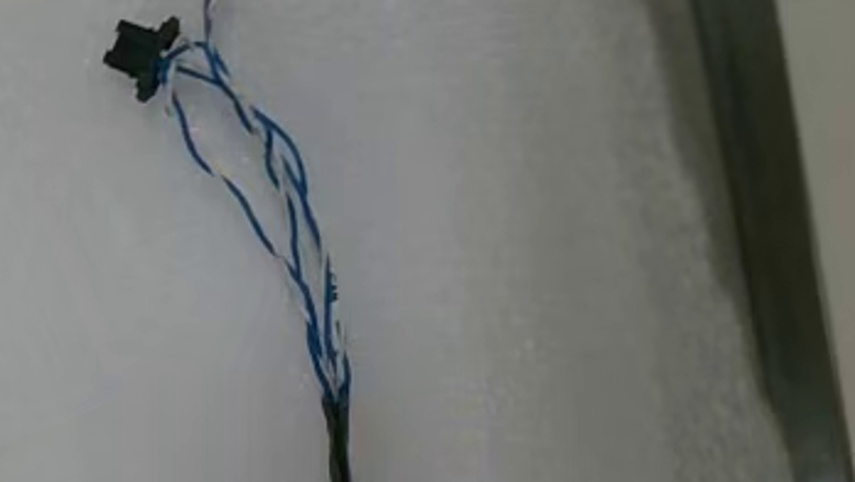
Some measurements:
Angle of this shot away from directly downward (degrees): 8
